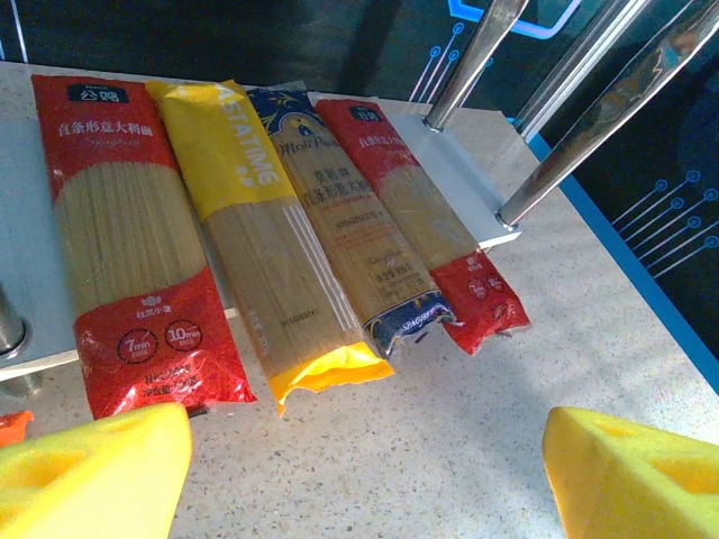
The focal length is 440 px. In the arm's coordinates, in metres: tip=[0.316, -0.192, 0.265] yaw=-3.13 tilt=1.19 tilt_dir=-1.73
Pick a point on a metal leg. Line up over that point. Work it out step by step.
Metal leg: at (680, 39)
Where the gripper would land: below the image
Error right in the image ≈ 0.232 m
Error up in the image ≈ 0.306 m
Image right, in the arm's axes = (cos(yaw), sin(yaw)) = (cos(-3.13), sin(-3.13)) = (-1.000, -0.012)
Image up, in the arm's axes = (-sin(yaw), cos(yaw)) = (0.012, -1.000)
Move = error right × image right + error up × image up = 0.232 × (-1.000, -0.012) + 0.306 × (0.012, -1.000) = (-0.228, -0.309) m
Goal = tip + move = (0.316, -0.192) + (-0.228, -0.309) = (0.088, -0.501) m
Length of the move = √((-0.228)² + (-0.309)²) = 0.384 m
Lined up already (within 0.02 m)? 0.384 ≥ 0.02, so no
